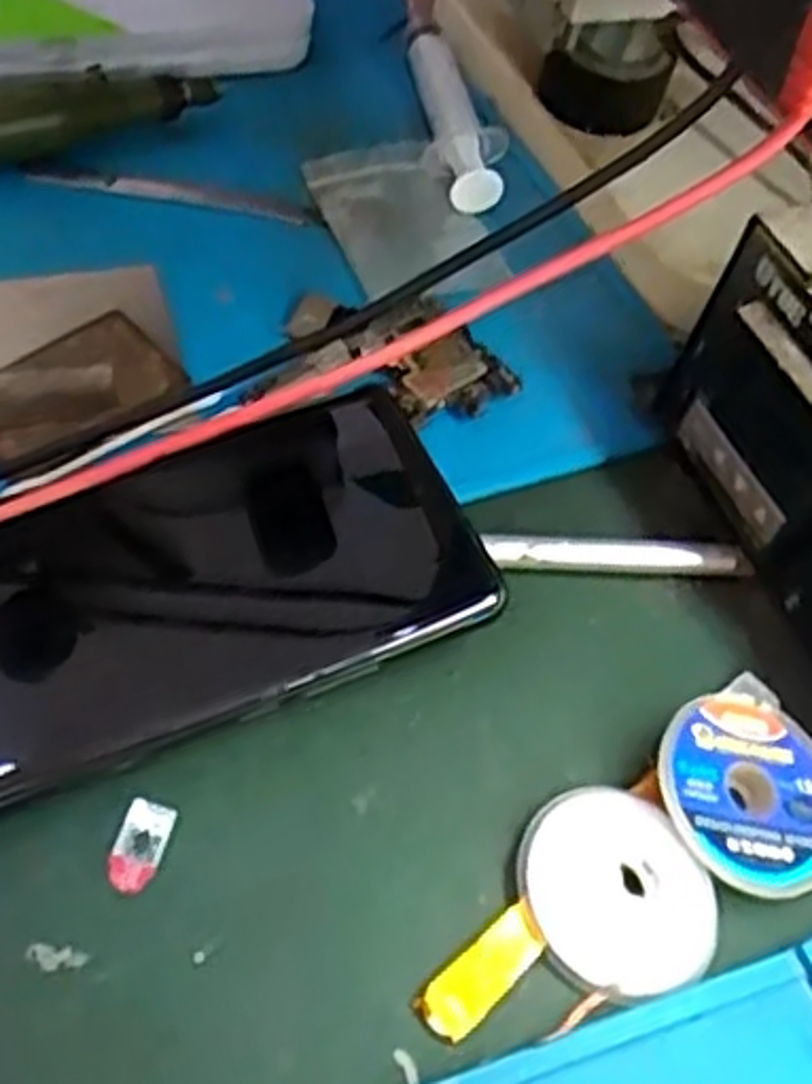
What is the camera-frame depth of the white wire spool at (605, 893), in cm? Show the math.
Edges: (616, 788), (616, 999)
True size across the line of sight ≈ 4.7 cm
Size in the image = 999 − 788 = 211 px
Focal length ≈ 1190 px
Depth = focal length × true size ÷ size in the image = 1190 × 4.7 ÷ 211 = 26.5 cm
